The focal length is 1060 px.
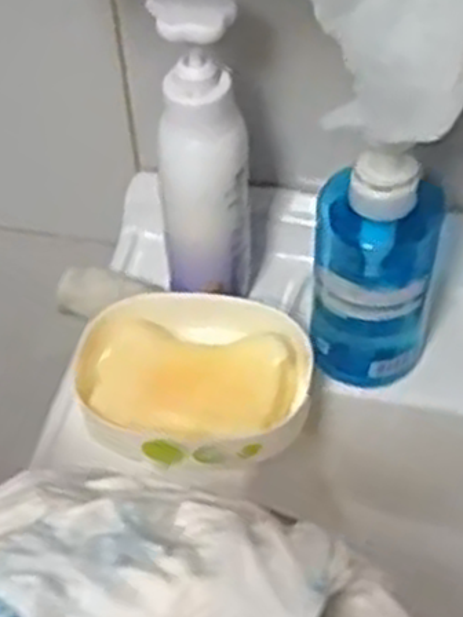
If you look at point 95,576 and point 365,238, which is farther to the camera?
point 365,238

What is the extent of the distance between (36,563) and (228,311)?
33.8 cm

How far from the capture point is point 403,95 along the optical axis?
1.524ft

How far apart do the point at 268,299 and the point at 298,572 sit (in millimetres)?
377

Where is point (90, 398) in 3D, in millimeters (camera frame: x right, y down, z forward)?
(-83, 54, 621)

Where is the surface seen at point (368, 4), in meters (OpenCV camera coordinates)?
(0.057, -0.126, 0.455)

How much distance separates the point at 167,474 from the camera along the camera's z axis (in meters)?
0.603

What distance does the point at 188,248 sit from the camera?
0.629 meters

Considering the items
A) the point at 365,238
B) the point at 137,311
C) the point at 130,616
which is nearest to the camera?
the point at 130,616

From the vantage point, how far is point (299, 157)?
0.701 m

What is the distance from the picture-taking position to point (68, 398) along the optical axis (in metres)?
0.644

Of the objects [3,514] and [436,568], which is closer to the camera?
[3,514]

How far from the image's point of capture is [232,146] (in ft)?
1.964

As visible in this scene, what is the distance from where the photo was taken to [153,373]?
624mm

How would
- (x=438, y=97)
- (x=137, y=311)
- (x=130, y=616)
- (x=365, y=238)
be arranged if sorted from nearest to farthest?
(x=130, y=616) → (x=438, y=97) → (x=365, y=238) → (x=137, y=311)

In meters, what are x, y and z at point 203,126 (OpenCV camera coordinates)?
(-0.016, -0.100, 0.591)

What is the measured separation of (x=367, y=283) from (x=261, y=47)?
15.7 cm

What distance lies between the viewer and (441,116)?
0.459 meters

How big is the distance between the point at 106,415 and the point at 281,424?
0.102 metres

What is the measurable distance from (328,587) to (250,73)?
38.8cm

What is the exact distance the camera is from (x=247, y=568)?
1.164 ft

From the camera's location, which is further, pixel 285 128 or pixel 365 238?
pixel 285 128

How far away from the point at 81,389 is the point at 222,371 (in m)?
0.085
